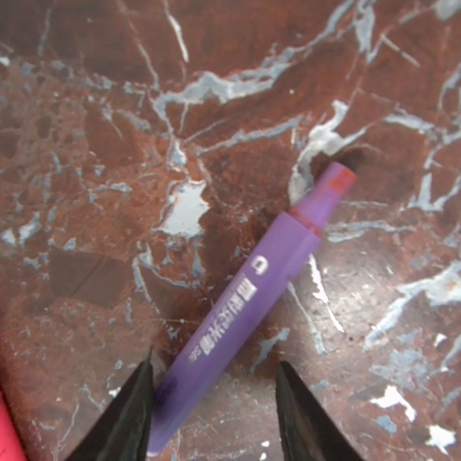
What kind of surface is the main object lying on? A reddish-brown, veined stone-like surface
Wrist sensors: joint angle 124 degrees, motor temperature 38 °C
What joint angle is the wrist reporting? 124 degrees
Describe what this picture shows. A purple marker with a reddish tip lies on a brown marble-like surface with pale veins, with two dark gripper fingers at the bottom and part of a red object at the left edge.
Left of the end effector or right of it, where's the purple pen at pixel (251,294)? Right
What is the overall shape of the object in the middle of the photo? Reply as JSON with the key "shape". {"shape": "long and thin, with a narrower end"}
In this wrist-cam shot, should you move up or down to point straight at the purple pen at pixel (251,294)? Up
